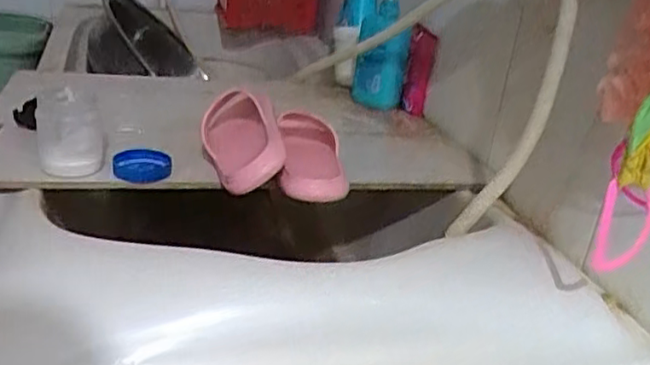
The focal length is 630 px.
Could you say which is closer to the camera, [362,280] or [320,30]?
[362,280]

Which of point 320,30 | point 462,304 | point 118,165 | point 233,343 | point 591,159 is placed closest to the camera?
point 233,343

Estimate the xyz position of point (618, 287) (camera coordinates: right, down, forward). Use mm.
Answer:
(312, 112, 676)

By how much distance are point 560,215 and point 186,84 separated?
28.13 inches

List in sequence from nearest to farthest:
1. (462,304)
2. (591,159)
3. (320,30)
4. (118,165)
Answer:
(462,304) < (591,159) < (118,165) < (320,30)

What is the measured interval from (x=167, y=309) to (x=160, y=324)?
1.4cm

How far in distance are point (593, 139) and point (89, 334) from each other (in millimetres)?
531

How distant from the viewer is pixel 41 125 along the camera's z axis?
2.784ft

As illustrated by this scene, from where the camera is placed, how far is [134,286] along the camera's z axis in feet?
1.759

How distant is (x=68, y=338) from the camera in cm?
50.9

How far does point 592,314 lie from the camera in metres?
0.600

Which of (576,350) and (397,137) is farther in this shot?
(397,137)

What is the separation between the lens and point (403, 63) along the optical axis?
1044 mm

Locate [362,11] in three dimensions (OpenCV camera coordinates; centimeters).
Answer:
(6.6, -30.4, 112.6)

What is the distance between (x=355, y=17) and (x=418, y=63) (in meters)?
0.164

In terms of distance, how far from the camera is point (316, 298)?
0.537 metres

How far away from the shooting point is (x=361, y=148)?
0.996m

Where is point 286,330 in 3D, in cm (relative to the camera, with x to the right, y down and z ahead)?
(-3.2, 12.1, 52.0)

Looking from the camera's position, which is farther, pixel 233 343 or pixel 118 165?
pixel 118 165

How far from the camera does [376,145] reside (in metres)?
0.991

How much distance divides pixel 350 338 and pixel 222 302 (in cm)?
11.2

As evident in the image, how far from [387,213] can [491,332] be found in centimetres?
50.7

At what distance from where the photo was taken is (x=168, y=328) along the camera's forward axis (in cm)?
52.2
